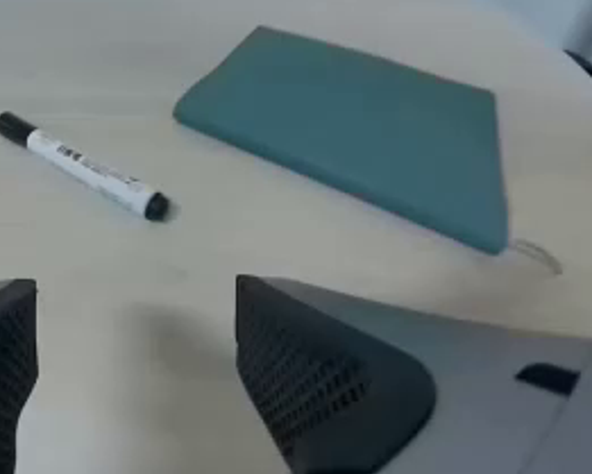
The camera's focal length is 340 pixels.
What is the distance between pixel column 10, row 107 and the notebook near column 354, row 137, measured point to point in mm? 233
Compute the depth of the marker near column 80, row 171 in camera coordinates. Use mm. 150
Am I right that the notebook near column 354, row 137 is closer to the camera than pixel column 271, row 388, or not? Return a boolean. false
Depth to pixel column 298, row 137, please. Use mm. 198
